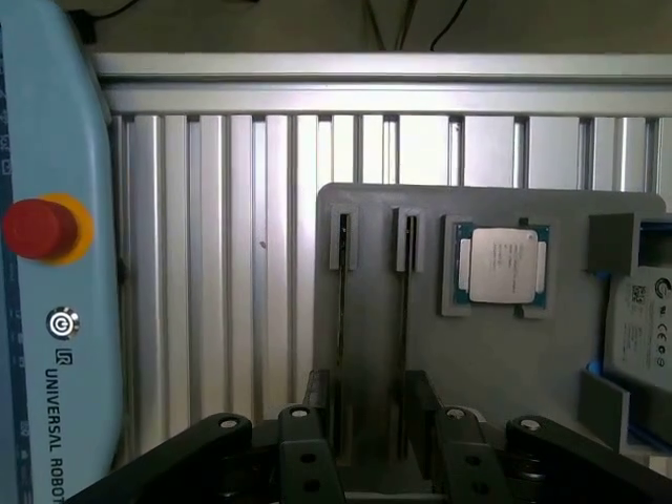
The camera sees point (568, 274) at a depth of 24.4cm.
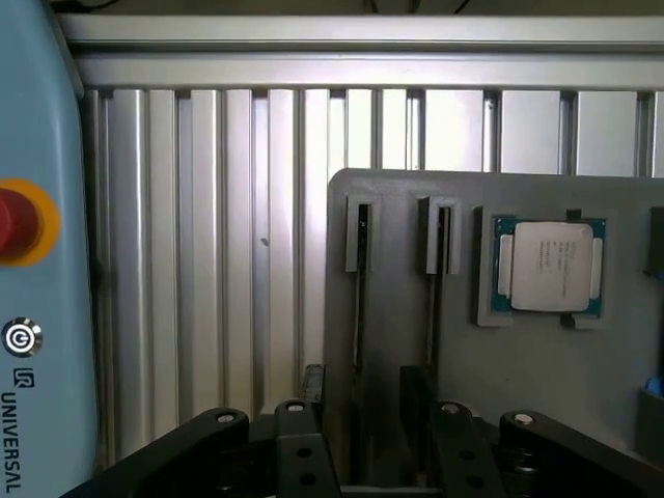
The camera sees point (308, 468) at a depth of 7.9cm.
